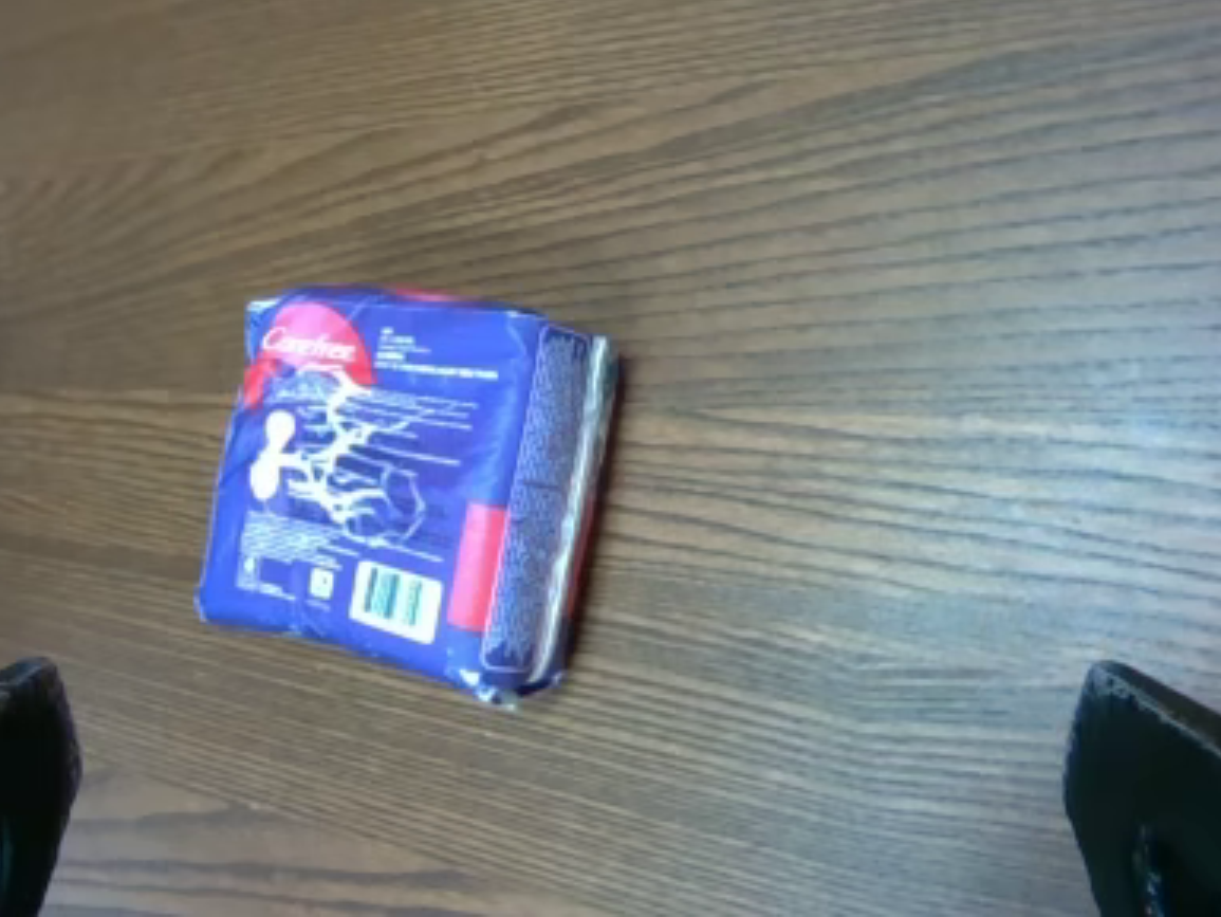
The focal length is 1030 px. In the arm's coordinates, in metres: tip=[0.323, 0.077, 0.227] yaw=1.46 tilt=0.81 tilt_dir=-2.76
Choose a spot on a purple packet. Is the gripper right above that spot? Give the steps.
Purple packet: pixel (423, 410)
Spot straight below the gripper: (928, 654)
Gap right in the picture ≈ -0.143 m
Gap up in the picture ≈ 0.075 m
Picture right, in the arm's axes = (cos(yaw), sin(yaw)) = (cos(1.46), sin(1.46)) = (0.111, 0.994)
Picture up, in the arm's axes = (-sin(yaw), cos(yaw)) = (-0.994, 0.111)
Move = gap right × picture right + gap up × picture up = -0.143 × (0.111, 0.994) + 0.075 × (-0.994, 0.111) = (-0.090, -0.134) m
New position = tip + move = (0.323, 0.077) + (-0.090, -0.134) = (0.233, -0.057) m
Distance to move = √((-0.090)² + (-0.134)²) = 0.161 m
Lined up (within 0.02 m)? 0.161 ≥ 0.02, so no
